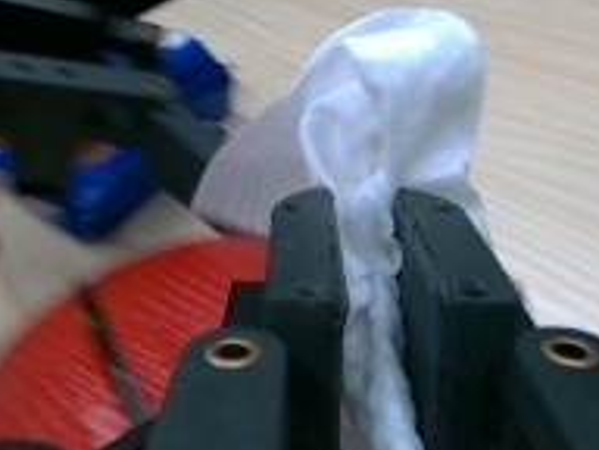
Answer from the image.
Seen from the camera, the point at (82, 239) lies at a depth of 13.6 inches.
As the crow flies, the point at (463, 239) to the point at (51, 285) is 11.0 inches.
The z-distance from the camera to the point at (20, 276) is 13.3 inches.
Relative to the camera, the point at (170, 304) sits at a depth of 4.9 inches.
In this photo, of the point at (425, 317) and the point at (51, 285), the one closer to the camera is the point at (425, 317).
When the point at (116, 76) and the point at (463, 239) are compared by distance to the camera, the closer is the point at (463, 239).
